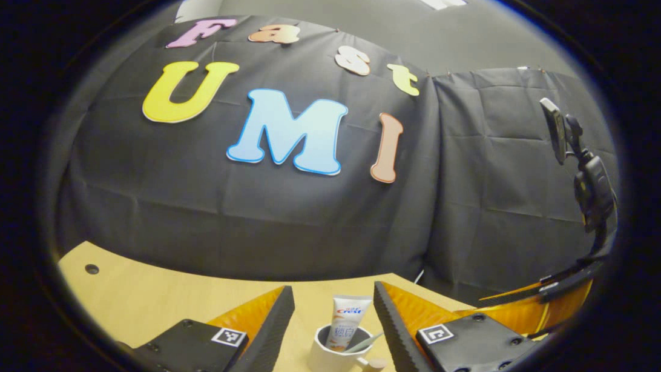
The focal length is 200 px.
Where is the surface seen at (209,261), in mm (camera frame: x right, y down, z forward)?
(-424, 283, 526)

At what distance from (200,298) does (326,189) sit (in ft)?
1.953

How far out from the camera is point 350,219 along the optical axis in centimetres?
76.7

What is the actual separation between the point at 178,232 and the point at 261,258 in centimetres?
32.0

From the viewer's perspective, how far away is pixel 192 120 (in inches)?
20.63

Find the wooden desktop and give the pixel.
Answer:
(144,295)

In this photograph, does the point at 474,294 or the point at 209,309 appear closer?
the point at 209,309

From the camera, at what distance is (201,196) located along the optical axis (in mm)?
539

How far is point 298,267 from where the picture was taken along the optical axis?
26.16 inches

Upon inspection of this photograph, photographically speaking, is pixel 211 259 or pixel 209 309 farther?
pixel 211 259

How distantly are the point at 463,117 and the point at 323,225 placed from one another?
1.054m

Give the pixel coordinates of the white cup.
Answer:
[335, 358]

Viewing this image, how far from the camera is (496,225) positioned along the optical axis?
0.669m

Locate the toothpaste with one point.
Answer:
[349,320]

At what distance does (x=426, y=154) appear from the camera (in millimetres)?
935

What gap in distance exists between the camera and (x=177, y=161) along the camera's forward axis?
50.1 centimetres

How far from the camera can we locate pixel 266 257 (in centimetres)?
61.8

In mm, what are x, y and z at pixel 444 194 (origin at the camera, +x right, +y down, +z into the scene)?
(598, 38, 892)

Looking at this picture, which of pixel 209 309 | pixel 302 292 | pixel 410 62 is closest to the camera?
pixel 209 309

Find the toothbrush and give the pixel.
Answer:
(365, 342)

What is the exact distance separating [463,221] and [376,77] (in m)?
0.962
